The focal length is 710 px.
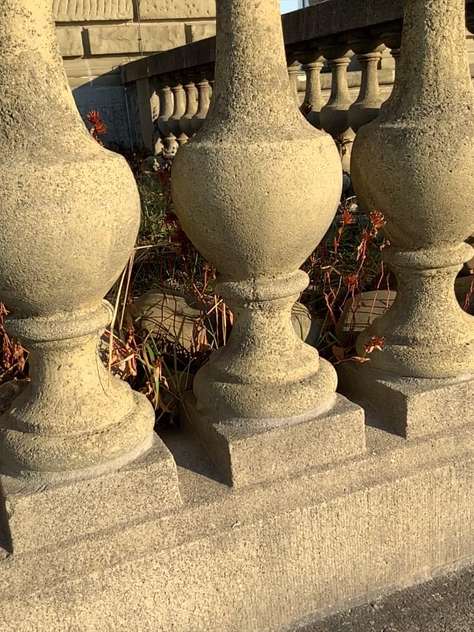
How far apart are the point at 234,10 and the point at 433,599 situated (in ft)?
2.51

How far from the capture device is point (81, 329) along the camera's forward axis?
2.55ft

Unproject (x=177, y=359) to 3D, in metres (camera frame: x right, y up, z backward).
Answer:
(-0.09, -0.06, -1.02)

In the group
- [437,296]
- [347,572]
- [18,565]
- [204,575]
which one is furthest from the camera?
[437,296]

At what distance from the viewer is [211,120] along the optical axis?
0.79 metres

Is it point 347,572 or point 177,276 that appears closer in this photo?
point 347,572

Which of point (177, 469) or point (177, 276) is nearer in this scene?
point (177, 469)

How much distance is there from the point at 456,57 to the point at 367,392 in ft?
1.48

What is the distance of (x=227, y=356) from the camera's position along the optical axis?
886mm

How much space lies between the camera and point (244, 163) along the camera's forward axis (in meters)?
0.77

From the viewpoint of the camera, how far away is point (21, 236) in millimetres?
677

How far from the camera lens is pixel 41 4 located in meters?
0.68

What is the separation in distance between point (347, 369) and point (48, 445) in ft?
1.48

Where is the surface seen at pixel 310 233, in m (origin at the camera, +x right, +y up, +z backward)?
(0.09, 0.10, -0.82)

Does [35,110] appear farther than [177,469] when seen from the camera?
No

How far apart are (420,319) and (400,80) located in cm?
32

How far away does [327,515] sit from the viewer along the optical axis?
88 cm

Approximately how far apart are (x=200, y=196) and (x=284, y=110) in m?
0.13

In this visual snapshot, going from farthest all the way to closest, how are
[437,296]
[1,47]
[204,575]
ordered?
[437,296]
[204,575]
[1,47]

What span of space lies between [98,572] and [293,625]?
11.0 inches

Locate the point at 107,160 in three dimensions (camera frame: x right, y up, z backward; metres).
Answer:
(-0.13, 0.16, -0.72)

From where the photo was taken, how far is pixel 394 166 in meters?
0.88

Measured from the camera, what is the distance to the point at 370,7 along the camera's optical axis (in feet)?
10.1
